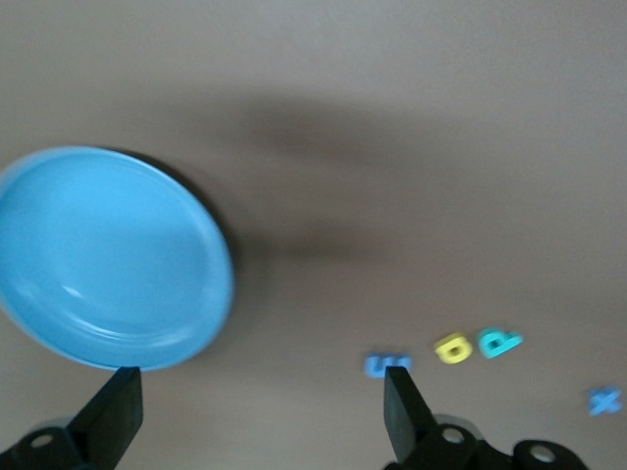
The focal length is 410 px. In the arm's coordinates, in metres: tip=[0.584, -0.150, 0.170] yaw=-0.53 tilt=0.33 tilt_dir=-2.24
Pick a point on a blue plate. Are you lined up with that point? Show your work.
Blue plate: at (103, 257)
Where the gripper would land: (287, 209)
Error right in the image ≈ -0.153 m
Error up in the image ≈ -0.041 m
Image right, in the arm's axes = (cos(yaw), sin(yaw)) = (cos(-0.53), sin(-0.53)) = (0.863, -0.506)
Image up, in the arm's axes = (-sin(yaw), cos(yaw)) = (0.506, 0.863)
Move = error right × image right + error up × image up = -0.153 × (0.863, -0.506) + (-0.041) × (0.506, 0.863) = (-0.153, 0.042) m
Goal = tip + move = (0.584, -0.150) + (-0.153, 0.042) = (0.431, -0.108) m
Distance to move = √((-0.153)² + 0.042²) = 0.159 m
Lined up (within 0.02 m)? 0.159 ≥ 0.02, so no
